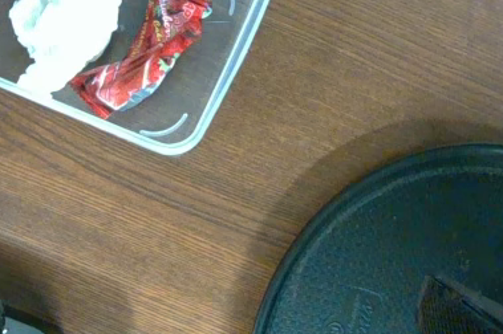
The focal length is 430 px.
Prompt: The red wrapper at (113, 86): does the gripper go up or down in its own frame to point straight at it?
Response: down

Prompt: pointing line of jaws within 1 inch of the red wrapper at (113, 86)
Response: no

